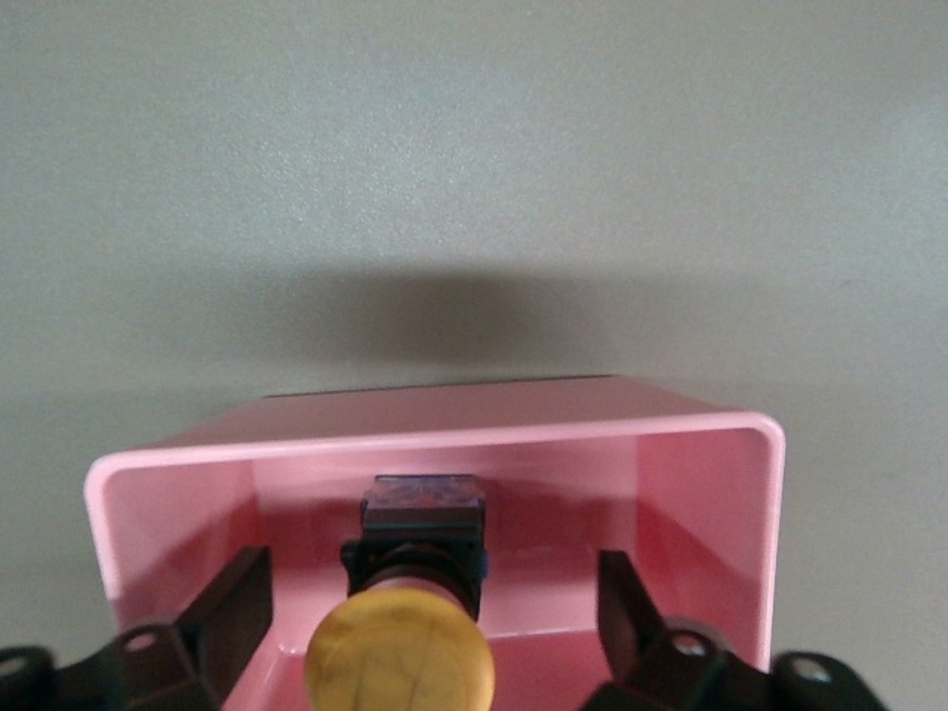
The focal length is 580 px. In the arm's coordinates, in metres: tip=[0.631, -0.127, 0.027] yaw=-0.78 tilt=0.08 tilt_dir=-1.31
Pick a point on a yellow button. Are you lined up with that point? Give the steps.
Yellow button: pixel (402, 658)
Where the gripper would land: (439, 519)
Gap right in the picture: about -0.007 m
Gap up in the picture: about 0.010 m, after correcting for the viewing angle (in raw pixels, the point is below the landing spot)
Picture right, in the arm's axes = (cos(yaw), sin(yaw)) = (cos(-0.78), sin(-0.78)) = (0.711, -0.703)
Picture up, in the arm's axes = (-sin(yaw), cos(yaw)) = (0.703, 0.711)
Move = gap right * picture right + gap up * picture up = -0.007 * (0.711, -0.703) + 0.010 * (0.703, 0.711) = (0.002, 0.012) m
New position = tip + move = (0.631, -0.127) + (0.002, 0.012) = (0.633, -0.115) m
Length of the move = sqrt(0.002^2 + 0.012^2) = 0.012 m
Lined up (within 0.02 m)? 0.012 < 0.02, so yes
